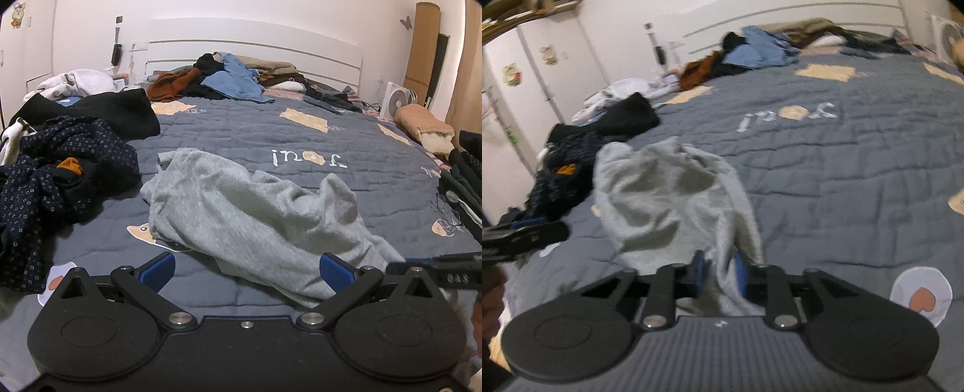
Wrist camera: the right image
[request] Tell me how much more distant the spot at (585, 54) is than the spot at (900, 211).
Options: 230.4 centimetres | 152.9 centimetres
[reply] 152.9 centimetres
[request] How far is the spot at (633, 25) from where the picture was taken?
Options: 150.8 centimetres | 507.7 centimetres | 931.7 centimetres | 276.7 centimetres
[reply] 150.8 centimetres
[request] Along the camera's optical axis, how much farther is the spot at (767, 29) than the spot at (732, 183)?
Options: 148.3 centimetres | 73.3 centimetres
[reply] 73.3 centimetres
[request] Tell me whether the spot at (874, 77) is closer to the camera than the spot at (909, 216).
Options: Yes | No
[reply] No
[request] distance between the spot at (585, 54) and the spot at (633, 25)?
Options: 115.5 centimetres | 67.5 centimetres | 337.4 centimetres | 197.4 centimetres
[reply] 67.5 centimetres
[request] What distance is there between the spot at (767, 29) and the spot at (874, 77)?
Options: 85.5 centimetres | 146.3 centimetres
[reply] 85.5 centimetres
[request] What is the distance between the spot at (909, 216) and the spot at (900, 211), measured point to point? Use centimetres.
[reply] 1.2 centimetres
